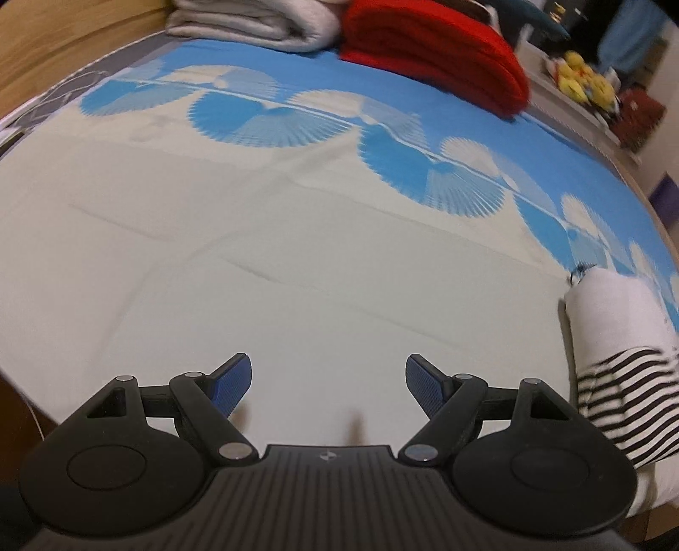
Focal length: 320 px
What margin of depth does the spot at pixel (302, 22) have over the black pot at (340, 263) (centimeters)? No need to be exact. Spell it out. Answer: not in this picture
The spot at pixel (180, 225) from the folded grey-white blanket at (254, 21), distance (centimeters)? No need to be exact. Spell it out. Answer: seventy-five centimetres
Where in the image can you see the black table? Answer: not found
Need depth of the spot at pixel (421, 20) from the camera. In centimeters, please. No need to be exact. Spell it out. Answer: fifty-seven centimetres
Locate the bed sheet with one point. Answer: (296, 254)
